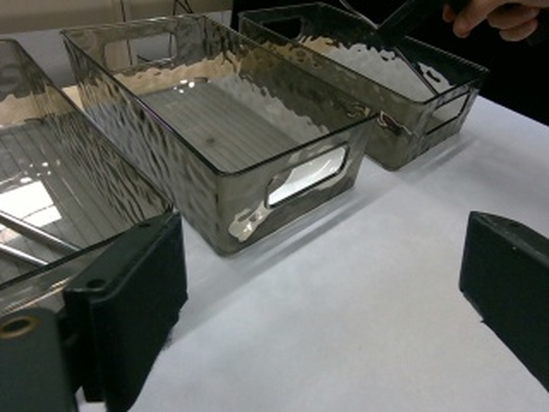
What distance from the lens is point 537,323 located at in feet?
0.23

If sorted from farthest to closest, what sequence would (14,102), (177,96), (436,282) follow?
(177,96) → (14,102) → (436,282)

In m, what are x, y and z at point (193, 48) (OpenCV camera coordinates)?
(-0.094, -0.183, 0.439)

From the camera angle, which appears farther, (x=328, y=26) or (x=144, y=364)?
(x=328, y=26)

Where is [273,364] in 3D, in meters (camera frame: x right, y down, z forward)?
(0.000, 0.092, 0.215)

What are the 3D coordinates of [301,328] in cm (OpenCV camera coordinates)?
(1.7, 7.7, 23.3)

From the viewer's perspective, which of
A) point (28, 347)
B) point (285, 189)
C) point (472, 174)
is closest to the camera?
point (28, 347)

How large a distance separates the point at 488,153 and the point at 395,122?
151mm

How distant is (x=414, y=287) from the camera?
0.26 meters

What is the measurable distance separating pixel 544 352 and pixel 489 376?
7.28 inches

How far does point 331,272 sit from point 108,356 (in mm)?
216

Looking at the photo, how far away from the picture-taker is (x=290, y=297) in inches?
9.79

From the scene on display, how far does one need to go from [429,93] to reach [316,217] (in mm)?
263

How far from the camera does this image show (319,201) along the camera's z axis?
0.31 metres

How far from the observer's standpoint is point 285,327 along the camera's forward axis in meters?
0.23

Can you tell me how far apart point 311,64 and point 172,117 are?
0.511ft

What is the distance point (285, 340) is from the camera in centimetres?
22.6

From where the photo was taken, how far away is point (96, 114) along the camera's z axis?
0.36 meters

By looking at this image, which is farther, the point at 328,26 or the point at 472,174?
the point at 328,26

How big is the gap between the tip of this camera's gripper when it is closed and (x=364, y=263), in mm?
176

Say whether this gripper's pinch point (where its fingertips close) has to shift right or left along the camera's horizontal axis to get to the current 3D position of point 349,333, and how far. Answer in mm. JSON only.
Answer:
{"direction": "right", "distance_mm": 32}

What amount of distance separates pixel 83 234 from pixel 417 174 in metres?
0.30

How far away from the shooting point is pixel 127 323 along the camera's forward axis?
68mm

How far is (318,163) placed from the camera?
12.20 inches

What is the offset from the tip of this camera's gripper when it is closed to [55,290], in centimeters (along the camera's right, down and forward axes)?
(-11.2, 3.0, 5.6)

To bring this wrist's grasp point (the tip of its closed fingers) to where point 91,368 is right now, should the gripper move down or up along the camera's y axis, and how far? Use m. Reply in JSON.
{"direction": "down", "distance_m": 0.021}

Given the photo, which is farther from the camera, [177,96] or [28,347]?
[177,96]
